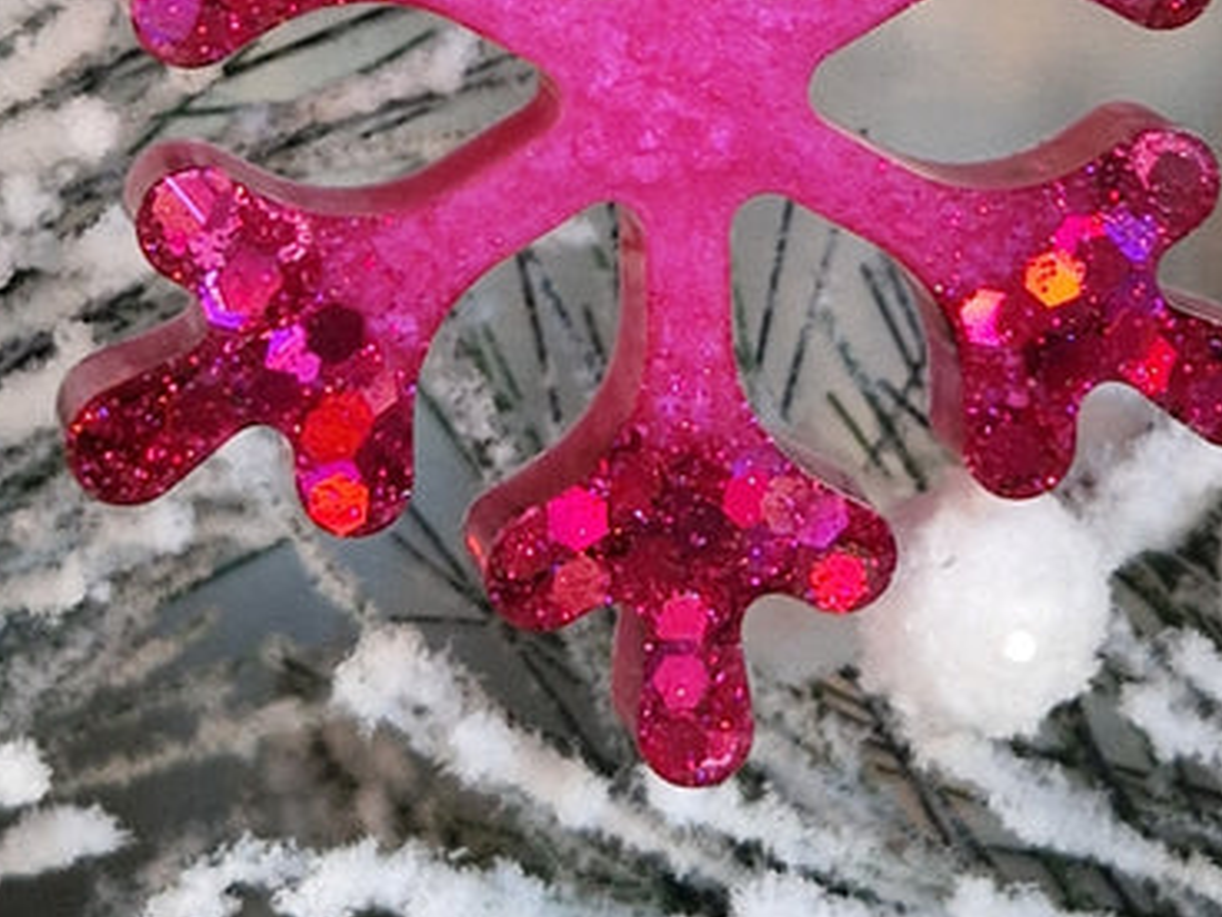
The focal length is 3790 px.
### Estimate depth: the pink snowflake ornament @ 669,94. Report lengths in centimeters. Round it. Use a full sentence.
The range from the camera to the pink snowflake ornament @ 669,94 is 22 centimeters.

